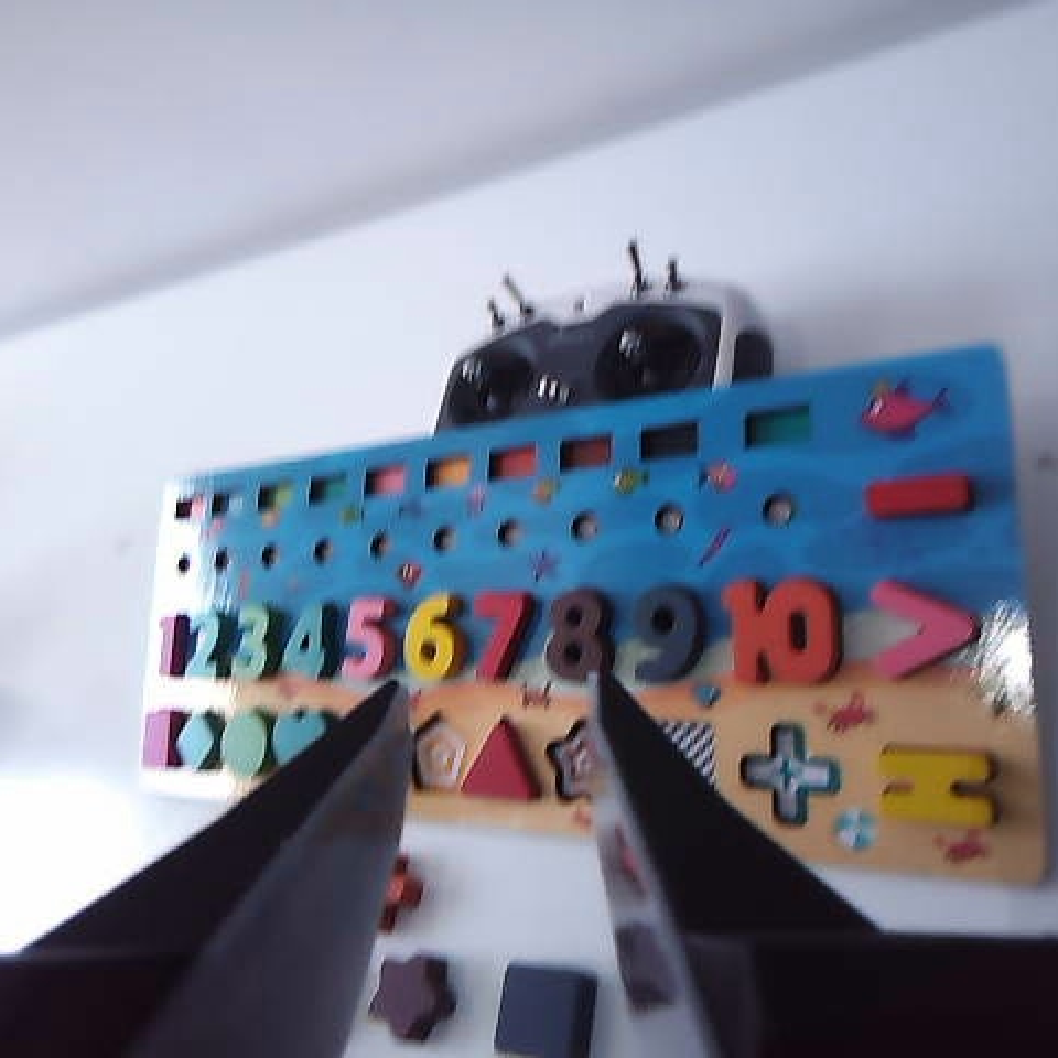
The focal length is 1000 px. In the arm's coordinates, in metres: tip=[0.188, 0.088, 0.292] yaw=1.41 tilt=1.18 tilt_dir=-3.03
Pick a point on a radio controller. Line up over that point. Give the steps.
Radio controller: pixel (607, 351)
Going straight down, the gripper lands: below the picture
Offset right in the picture ≈ -0.071 m
Offset up in the picture ≈ 0.280 m
Picture right, in the arm's axes = (cos(yaw), sin(yaw)) = (cos(1.41), sin(1.41)) = (0.160, 0.987)
Picture up, in the arm's axes = (-sin(yaw), cos(yaw)) = (-0.987, 0.160)
Move = offset right * picture right + offset up * picture up = -0.071 * (0.160, 0.987) + 0.280 * (-0.987, 0.160) = (-0.288, -0.025) m
New position = tip + move = (0.188, 0.088) + (-0.288, -0.025) = (-0.100, 0.063) m
Length of the move = sqrt((-0.288)^2 + (-0.025)^2) = 0.289 m
Lined up already (within 0.02 m)? 0.289 >= 0.02, so no
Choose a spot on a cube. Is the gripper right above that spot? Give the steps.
Cube: pixel (545, 1010)
Going straight down, the gripper lands: below the picture
Offset right in the picture ≈ -0.124 m
Offset up in the picture ≈ 0.021 m
Picture right, in the arm's axes = (cos(yaw), sin(yaw)) = (cos(1.41), sin(1.41)) = (0.160, 0.987)
Picture up, in the arm's axes = (-sin(yaw), cos(yaw)) = (-0.987, 0.160)
Move = offset right * picture right + offset up * picture up = -0.124 * (0.160, 0.987) + 0.021 * (-0.987, 0.160) = (-0.041, -0.119) m
New position = tip + move = (0.188, 0.088) + (-0.041, -0.119) = (0.147, -0.031) m
Length of the move = sqrt((-0.041)^2 + (-0.119)^2) = 0.126 m
Lined up (within 0.02 m)? 0.126 >= 0.02, so no
